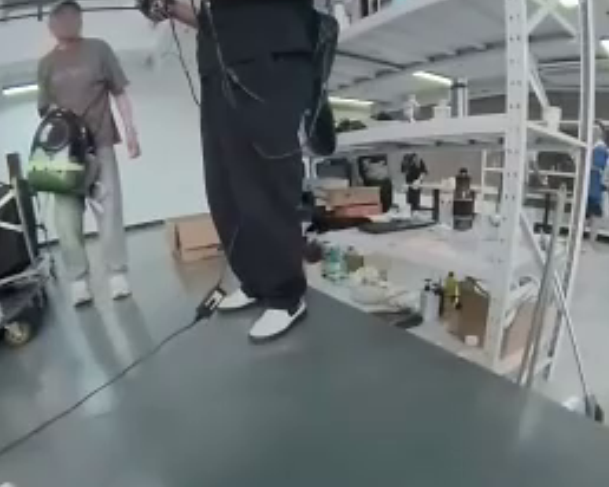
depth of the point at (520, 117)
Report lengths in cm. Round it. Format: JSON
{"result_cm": 85}
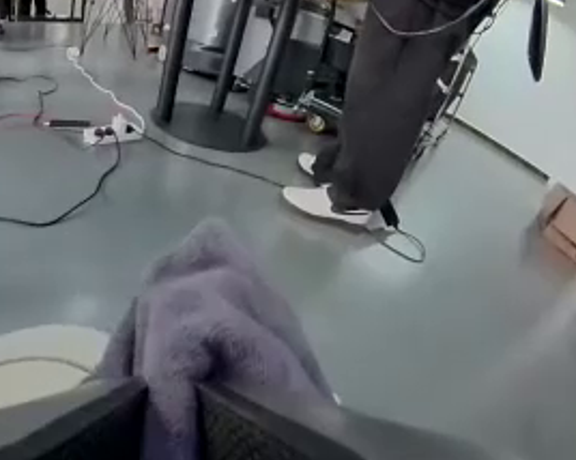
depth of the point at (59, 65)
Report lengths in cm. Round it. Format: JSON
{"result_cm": 159}
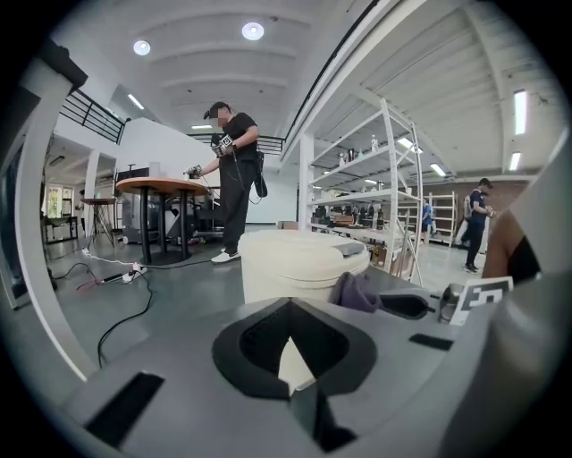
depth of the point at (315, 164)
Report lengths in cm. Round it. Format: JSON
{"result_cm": 253}
